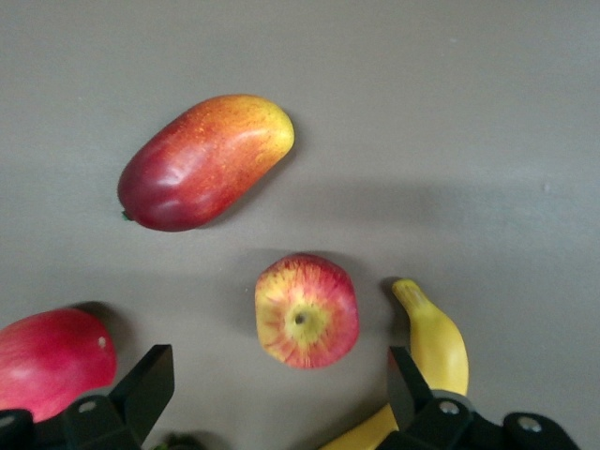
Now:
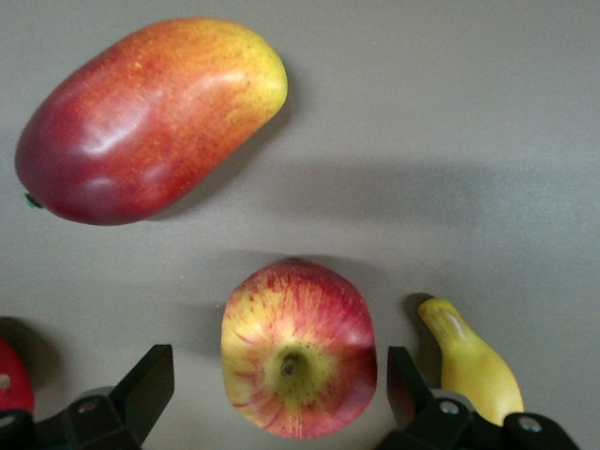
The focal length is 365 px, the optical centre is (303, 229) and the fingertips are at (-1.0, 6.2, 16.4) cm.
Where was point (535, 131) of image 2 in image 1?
[470, 158]
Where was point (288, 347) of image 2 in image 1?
[299, 306]
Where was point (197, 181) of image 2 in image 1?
[235, 200]
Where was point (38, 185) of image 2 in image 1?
[134, 205]
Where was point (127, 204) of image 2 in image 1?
[191, 217]
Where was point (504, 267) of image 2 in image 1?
[453, 256]
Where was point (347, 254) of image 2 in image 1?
[339, 249]
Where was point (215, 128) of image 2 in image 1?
[248, 166]
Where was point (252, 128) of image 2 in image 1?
[271, 164]
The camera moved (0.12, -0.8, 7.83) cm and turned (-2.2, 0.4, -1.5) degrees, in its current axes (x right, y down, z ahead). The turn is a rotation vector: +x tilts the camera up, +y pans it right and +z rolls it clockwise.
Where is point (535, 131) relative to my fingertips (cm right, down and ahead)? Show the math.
In image 1: (470, 158)
Lens distortion: small
Corrected for the turn = (470, 158) rotated by (2.2, -0.4, 1.5) degrees = (470, 148)
Shift in x = 470 - 535 = -65 px
Pixels from centre = 470 - 303 = 167 px
Depth = (focal length * move right - pixels from centre * move ahead) / shift = (365 * 0.12 - 167 * 7.83) / (-65) = (43.8 - 1307.61) / (-65) = -1263.81 / (-65) = 19.4 cm
Right of the camera ≈ 12.5 cm
Down from the camera ≈ -5.3 cm
From the fingertips = (right, down, depth) - fingertips = (12.5, -5.3, 19.4) - (-1.0, 6.2, 16.4) = (13.5, -11.5, 3.0) cm
Would the fingertips close on that exact spot? no
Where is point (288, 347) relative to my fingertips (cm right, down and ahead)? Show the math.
In image 1: (299, 306)
Lens distortion: small
Corrected for the turn = (299, 306) rotated by (2.2, -0.4, 1.5) degrees = (295, 291)
Shift in y = 291 - 347 = -56 px
Pixels from centre = 291 - 229 = 62 px
Depth = (focal length * move down - pixels from centre * move ahead) / shift = (365 * (-0.8) - 62 * 7.83) / (-56) = (-292 - 485.46) / (-56) = -777.46 / (-56) = 13.9 cm
Right of the camera = (x - centre x) * depth / focal length = (288 - 303) * 13.9 / 365 = -0.6 cm
Down from the camera = (y - centre y) * depth / focal length = (347 - 229) * 13.9 / 365 = 4.5 cm
From the fingertips = (right, down, depth) - fingertips = (-0.6, 4.5, 13.9) - (-1.0, 6.2, 16.4) = (0.4, -1.7, -2.5) cm
Would the fingertips close on that exact spot? no
